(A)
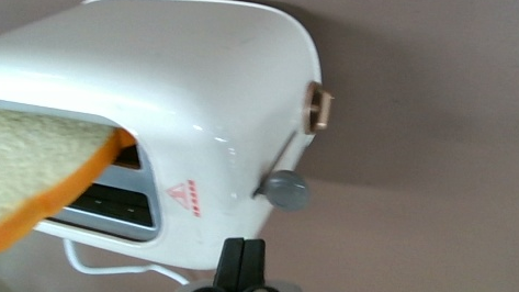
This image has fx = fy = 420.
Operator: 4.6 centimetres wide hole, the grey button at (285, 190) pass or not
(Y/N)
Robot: Y
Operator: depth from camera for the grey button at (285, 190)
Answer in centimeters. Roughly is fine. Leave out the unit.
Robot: 23
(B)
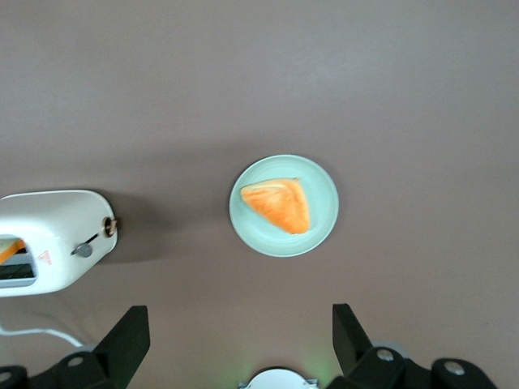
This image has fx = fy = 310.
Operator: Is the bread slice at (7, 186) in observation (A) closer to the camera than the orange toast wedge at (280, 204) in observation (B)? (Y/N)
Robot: Y
